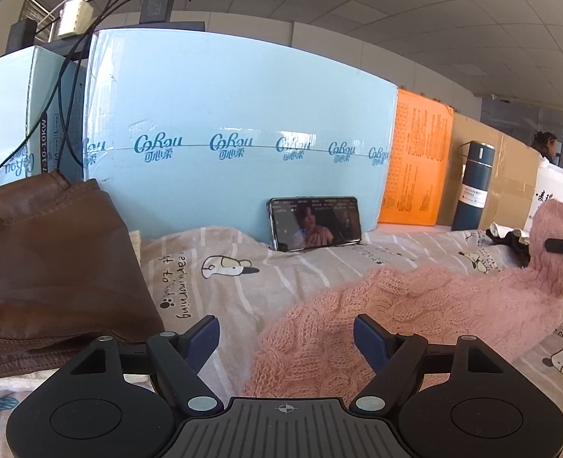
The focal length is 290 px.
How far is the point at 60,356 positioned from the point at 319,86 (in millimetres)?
405

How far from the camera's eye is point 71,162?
25.8cm

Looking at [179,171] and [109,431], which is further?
[179,171]

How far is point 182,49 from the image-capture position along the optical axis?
0.258 m

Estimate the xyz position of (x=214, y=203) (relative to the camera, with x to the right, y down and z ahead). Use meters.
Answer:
(-0.081, -0.031, 0.339)

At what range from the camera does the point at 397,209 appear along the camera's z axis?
1.888ft

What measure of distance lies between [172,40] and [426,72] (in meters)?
5.477

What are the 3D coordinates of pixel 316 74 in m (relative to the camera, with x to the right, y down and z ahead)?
(0.046, -0.212, 0.351)

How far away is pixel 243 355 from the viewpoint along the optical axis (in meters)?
0.187

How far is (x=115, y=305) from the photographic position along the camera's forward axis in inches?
6.00

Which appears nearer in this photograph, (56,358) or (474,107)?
(56,358)

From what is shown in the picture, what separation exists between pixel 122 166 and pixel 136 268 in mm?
134

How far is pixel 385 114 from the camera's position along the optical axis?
1.430 feet

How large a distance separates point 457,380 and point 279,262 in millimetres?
271

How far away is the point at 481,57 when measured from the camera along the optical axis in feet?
9.395

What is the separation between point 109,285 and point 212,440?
0.157 metres

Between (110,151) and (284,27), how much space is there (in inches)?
167.63

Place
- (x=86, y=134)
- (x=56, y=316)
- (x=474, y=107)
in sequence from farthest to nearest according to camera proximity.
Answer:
1. (x=474, y=107)
2. (x=86, y=134)
3. (x=56, y=316)

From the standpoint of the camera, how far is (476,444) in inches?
1.42

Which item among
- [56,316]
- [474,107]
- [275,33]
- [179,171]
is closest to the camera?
[56,316]

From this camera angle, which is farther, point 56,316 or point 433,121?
point 433,121

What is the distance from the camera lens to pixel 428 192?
22.68 inches

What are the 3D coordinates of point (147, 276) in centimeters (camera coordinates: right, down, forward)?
(-12.8, 4.3, 24.9)
